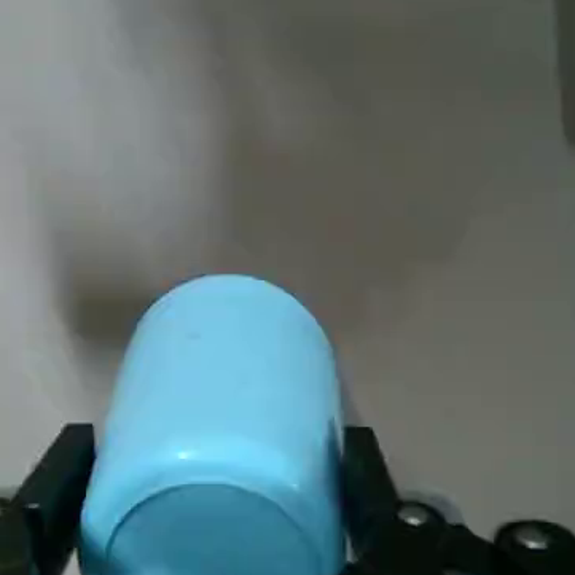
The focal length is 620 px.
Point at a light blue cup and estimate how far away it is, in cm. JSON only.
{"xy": [211, 513], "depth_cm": 11.5}
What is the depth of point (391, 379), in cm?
20.2
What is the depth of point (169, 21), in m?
0.179
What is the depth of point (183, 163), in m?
0.188
